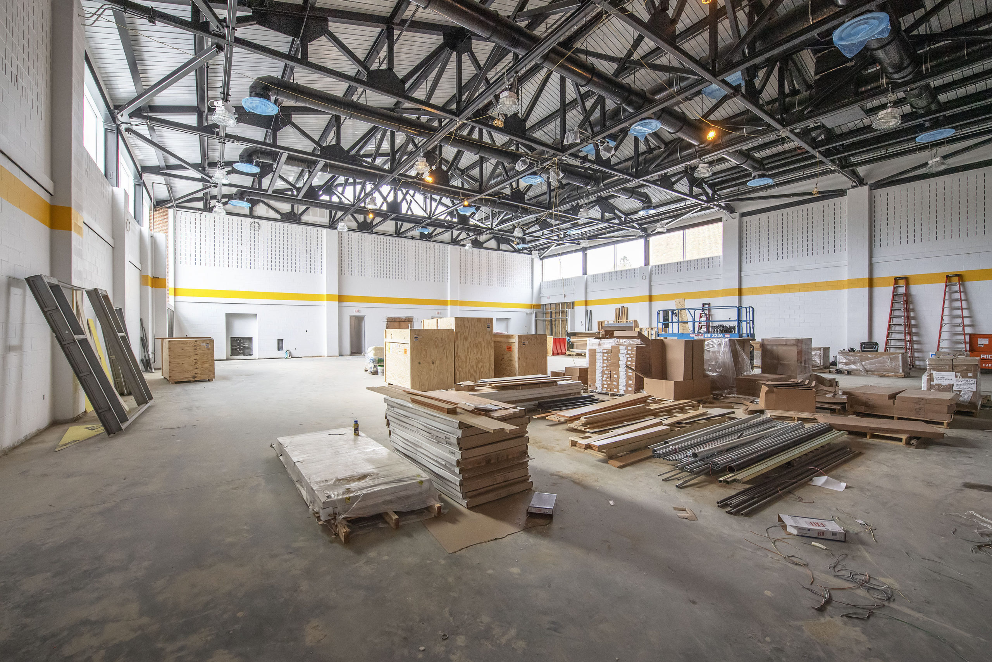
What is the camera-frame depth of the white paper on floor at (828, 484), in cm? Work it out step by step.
Opposite edges: (812, 479), (846, 487)
Physical size across the view ≈ 32.4 cm
Size in the image = √((846 − 812)² + (487 − 479)²) = 35 px
Focal length ≈ 390 px
Depth = focal length × physical size ÷ size in the image = 390 × 32.4 ÷ 35 = 361.0 cm
